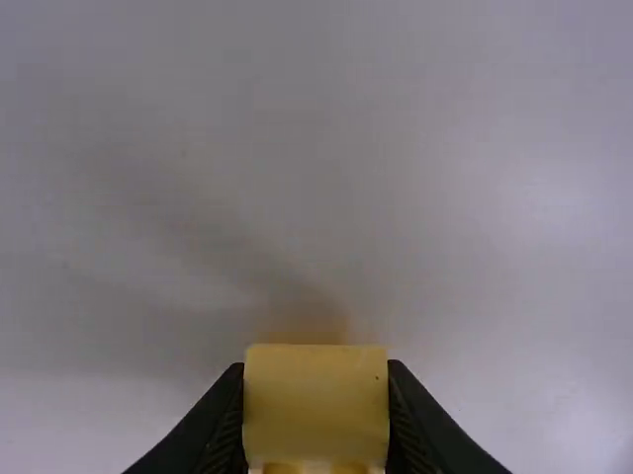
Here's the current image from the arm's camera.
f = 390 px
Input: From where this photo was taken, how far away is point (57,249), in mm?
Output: Looks like 86 mm.
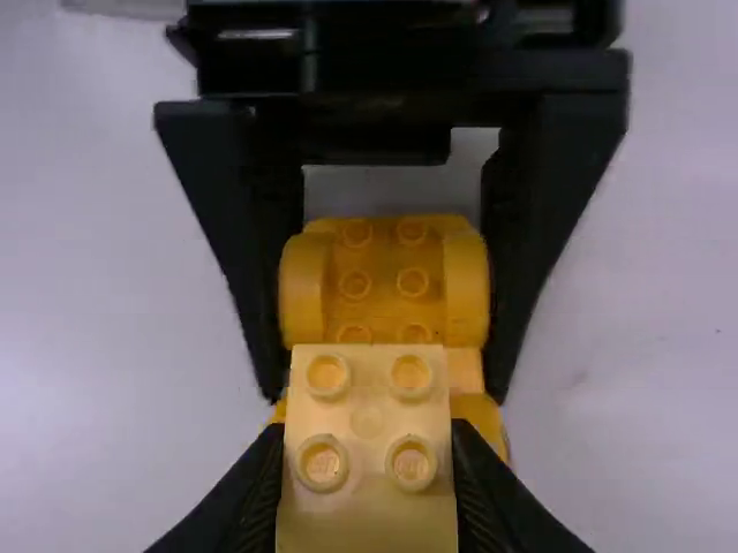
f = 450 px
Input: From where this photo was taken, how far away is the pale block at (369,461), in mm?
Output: Looks like 82 mm.
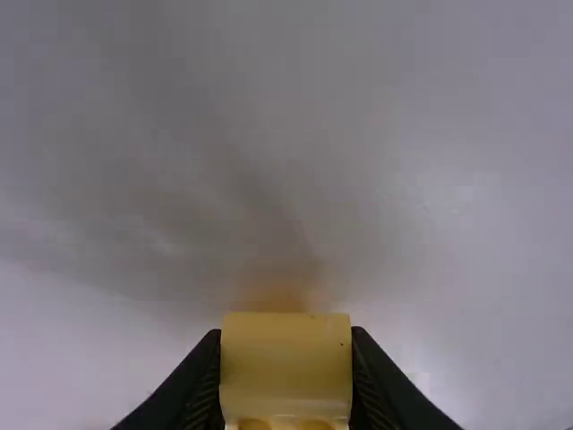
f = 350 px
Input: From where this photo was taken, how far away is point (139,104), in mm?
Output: Looks like 62 mm.
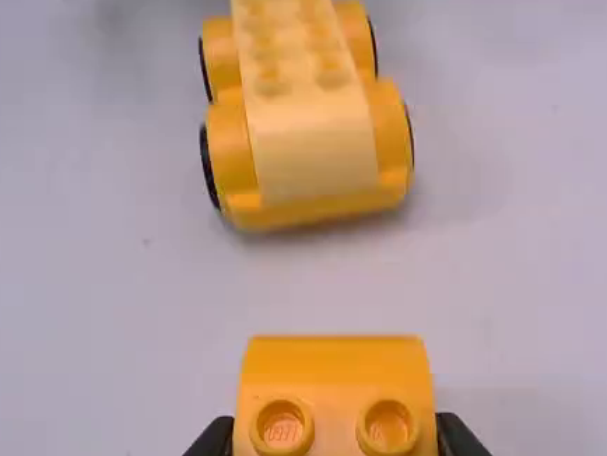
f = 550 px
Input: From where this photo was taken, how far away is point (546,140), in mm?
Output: Looks like 186 mm.
